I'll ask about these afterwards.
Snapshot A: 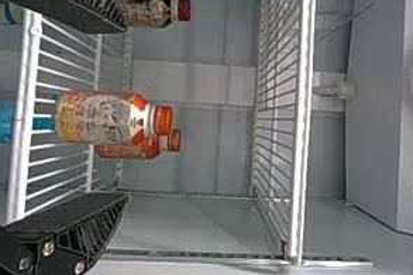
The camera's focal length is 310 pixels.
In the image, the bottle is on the left.
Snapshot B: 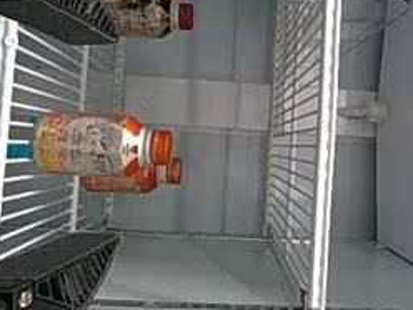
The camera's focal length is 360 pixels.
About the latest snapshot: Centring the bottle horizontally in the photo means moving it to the right.
